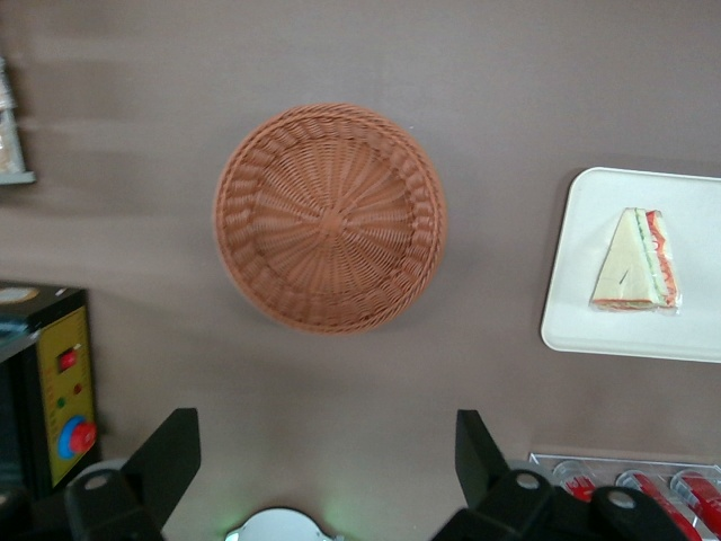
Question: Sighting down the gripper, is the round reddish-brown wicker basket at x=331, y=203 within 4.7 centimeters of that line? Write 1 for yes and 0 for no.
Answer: 0

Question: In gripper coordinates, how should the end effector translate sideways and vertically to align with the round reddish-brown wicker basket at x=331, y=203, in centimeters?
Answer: left by 2.8 centimeters; up by 7.8 centimeters

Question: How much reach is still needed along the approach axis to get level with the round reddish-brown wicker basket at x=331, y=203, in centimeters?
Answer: 44.2 centimeters

